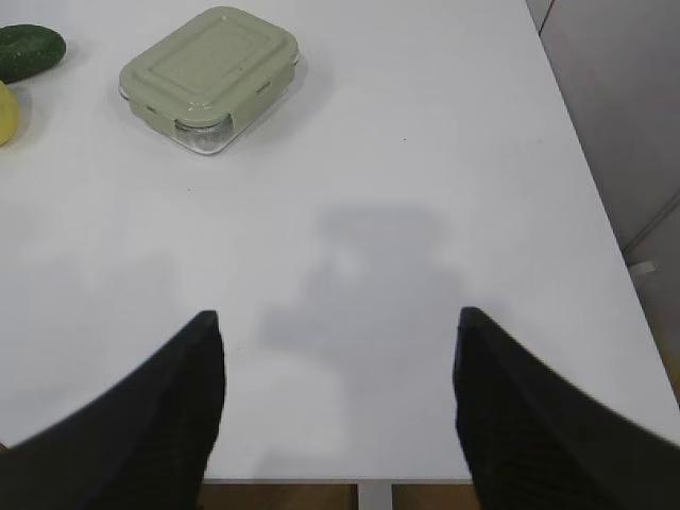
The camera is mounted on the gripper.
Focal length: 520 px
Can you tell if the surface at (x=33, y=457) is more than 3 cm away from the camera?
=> Yes
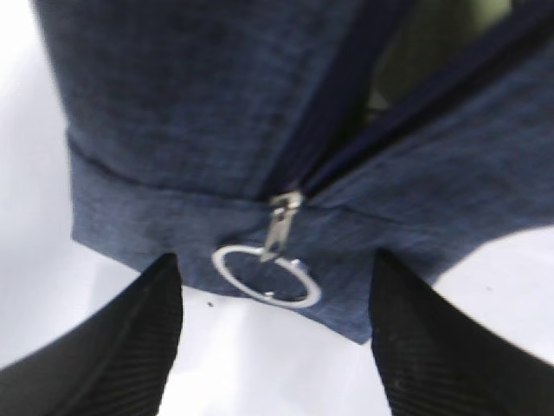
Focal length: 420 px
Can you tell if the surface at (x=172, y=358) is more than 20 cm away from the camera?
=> No
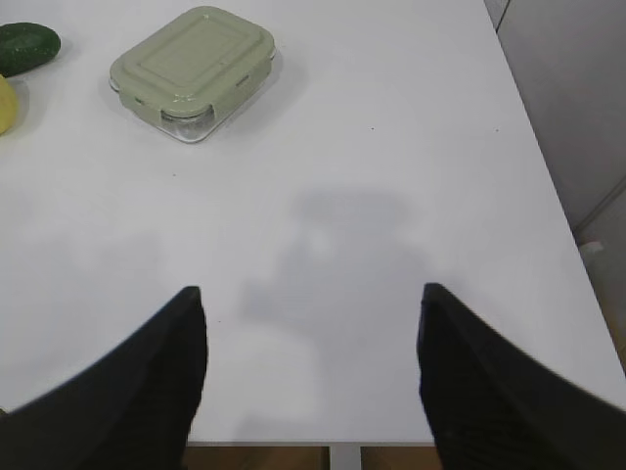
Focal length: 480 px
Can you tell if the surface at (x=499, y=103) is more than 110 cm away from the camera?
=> No
